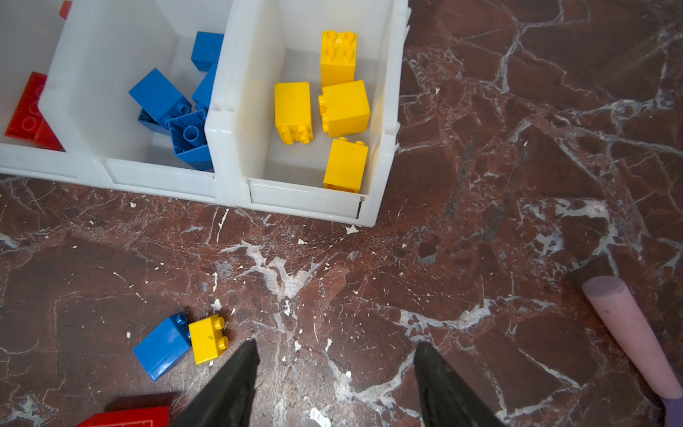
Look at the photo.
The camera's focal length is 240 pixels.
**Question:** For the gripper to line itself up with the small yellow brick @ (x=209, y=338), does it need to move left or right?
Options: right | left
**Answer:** left

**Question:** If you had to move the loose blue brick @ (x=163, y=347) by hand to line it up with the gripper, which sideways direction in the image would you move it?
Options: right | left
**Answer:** right

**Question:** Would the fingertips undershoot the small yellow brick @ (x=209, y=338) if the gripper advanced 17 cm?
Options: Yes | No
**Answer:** No

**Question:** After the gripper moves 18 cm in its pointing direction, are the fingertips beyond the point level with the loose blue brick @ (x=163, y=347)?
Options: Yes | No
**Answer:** Yes

